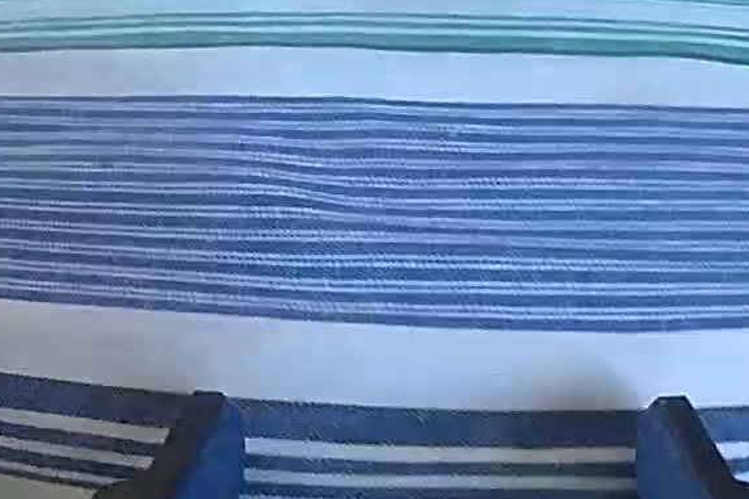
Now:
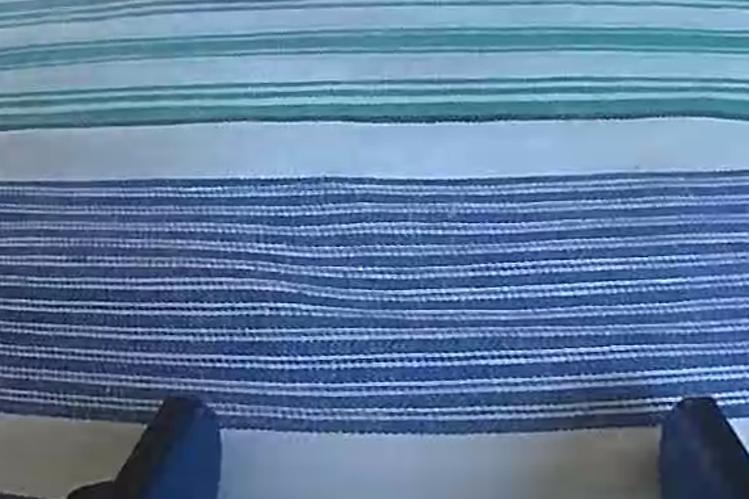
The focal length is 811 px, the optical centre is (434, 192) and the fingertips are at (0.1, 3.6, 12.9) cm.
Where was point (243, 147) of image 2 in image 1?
[261, 69]
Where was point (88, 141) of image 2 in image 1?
[117, 61]
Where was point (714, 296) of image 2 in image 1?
[694, 218]
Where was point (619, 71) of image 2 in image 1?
[617, 14]
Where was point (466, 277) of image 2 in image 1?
[464, 190]
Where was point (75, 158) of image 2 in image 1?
[104, 76]
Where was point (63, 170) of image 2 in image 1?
[92, 86]
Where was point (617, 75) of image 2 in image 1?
[614, 18]
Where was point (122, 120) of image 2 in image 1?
[150, 43]
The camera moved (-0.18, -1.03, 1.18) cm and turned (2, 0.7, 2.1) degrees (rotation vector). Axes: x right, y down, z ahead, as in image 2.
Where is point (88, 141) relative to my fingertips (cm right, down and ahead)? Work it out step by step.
Match in image 1: (117, 61)
Lens distortion: too large to triangulate
Estimated depth: about 16.1 cm
Right of the camera: about -7.3 cm
Down from the camera: about -1.1 cm
Offset = (right, down, depth) - fingertips = (-7.3, -1.1, 16.1) - (0.1, 3.6, 12.9) = (-7.4, -4.7, 3.2) cm
Between the fingers? no
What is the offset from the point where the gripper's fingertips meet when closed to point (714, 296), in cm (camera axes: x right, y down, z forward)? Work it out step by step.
Match in image 1: (694, 218)
Lens distortion: too large to triangulate
Estimated depth: about 13.8 cm
Right of the camera: about 5.0 cm
Down from the camera: about 1.8 cm
Offset = (right, down, depth) - fingertips = (5.0, 1.8, 13.8) - (0.1, 3.6, 12.9) = (4.9, -1.8, 0.9) cm
Between the fingers? maybe
